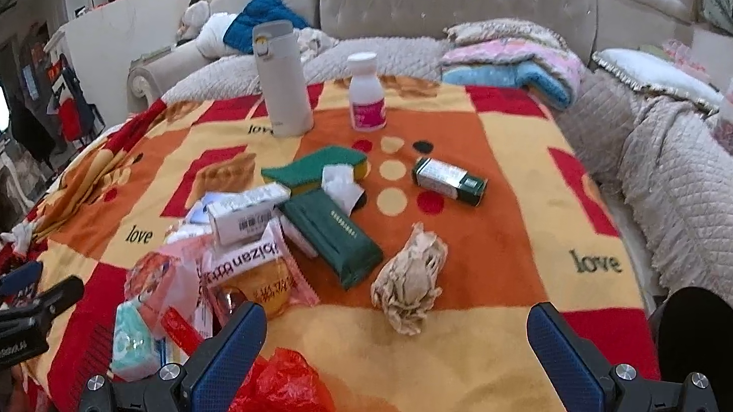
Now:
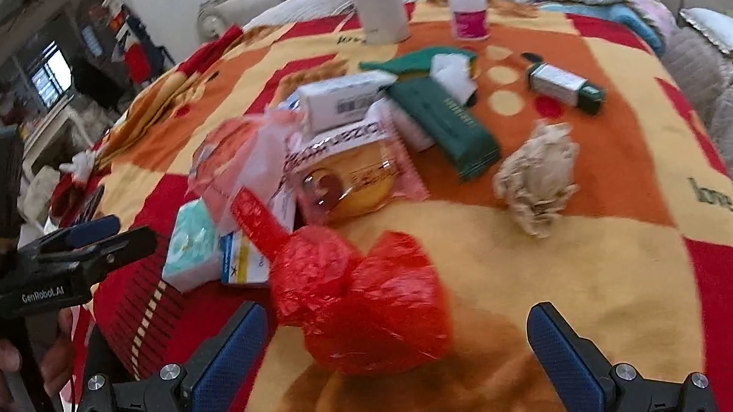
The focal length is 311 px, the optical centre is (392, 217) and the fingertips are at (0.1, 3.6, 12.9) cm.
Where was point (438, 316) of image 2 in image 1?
[321, 409]
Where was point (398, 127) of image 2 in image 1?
[290, 242]
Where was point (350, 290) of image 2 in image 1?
[256, 393]
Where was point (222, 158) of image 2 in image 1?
[148, 270]
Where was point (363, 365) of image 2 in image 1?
out of view
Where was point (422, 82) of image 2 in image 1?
[313, 194]
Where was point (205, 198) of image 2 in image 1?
[139, 310]
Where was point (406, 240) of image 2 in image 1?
[292, 356]
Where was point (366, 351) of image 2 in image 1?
out of view
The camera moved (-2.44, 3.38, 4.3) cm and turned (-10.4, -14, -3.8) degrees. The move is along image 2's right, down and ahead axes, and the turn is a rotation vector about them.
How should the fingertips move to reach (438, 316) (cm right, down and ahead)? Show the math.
Match in image 1: (321, 409)
Lens distortion: too large to triangulate
Depth ≈ 11.7 cm
Right of the camera ≈ 1.8 cm
Down from the camera ≈ 3.9 cm
From the fingertips = (right, down, depth) - fingertips = (1.8, 3.9, 11.7) - (0.1, 3.6, 12.9) = (1.7, 0.3, -1.2) cm
Would the fingertips close on that exact spot? yes
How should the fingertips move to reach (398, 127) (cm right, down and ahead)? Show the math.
Match in image 1: (290, 242)
Lens distortion: too large to triangulate
Depth ≈ 21.9 cm
Right of the camera ≈ 0.4 cm
Down from the camera ≈ -6.6 cm
From the fingertips = (right, down, depth) - fingertips = (0.4, -6.6, 21.9) - (0.1, 3.6, 12.9) = (0.3, -10.2, 9.0) cm
Would the fingertips close on that exact spot? no
